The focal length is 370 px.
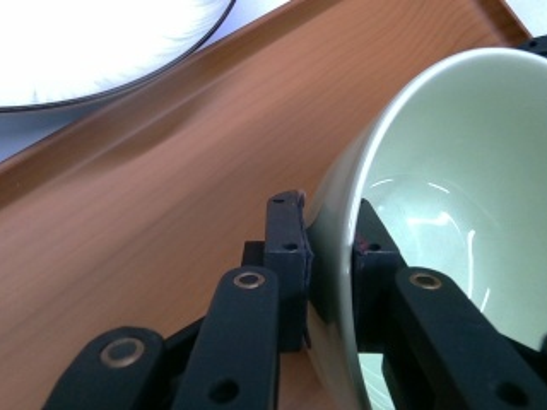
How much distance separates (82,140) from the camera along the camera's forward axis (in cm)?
12.6

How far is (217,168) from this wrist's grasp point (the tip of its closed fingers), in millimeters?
52

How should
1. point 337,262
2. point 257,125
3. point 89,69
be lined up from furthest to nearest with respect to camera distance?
point 257,125
point 89,69
point 337,262

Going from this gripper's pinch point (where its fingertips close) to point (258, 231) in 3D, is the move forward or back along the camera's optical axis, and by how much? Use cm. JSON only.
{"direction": "forward", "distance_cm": 3.3}

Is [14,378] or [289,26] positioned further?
[289,26]

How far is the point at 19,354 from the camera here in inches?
4.36

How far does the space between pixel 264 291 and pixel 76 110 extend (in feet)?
0.34

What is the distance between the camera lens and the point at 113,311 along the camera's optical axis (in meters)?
0.12

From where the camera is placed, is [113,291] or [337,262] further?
[113,291]

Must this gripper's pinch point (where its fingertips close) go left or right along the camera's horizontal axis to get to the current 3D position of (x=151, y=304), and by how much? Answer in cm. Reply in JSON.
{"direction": "left", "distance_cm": 5.3}

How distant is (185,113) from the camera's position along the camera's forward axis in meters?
0.15

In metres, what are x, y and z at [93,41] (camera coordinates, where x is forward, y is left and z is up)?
(0.137, 0.066, 0.060)

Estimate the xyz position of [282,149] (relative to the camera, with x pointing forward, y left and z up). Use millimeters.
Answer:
(160, -4, 24)

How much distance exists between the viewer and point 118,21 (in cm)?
14.2

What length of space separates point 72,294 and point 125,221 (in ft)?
0.09

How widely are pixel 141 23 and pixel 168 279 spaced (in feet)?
0.33

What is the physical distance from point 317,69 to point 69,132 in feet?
0.36

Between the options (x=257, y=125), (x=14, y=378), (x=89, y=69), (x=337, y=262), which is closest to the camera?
(x=337, y=262)

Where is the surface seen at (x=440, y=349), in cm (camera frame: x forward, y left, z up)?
(5.3, -2.4, -2.1)

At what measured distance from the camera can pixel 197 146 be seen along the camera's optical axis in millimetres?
146

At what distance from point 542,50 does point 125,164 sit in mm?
181

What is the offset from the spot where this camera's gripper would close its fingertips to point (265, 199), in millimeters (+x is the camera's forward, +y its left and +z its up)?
(38, 14, 10)

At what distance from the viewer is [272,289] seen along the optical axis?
0.225 ft

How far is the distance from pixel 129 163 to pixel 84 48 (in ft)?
0.15

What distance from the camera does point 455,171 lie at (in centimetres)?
16.8

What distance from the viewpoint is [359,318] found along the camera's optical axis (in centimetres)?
7.9

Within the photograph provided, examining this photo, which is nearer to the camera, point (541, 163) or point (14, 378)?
point (14, 378)
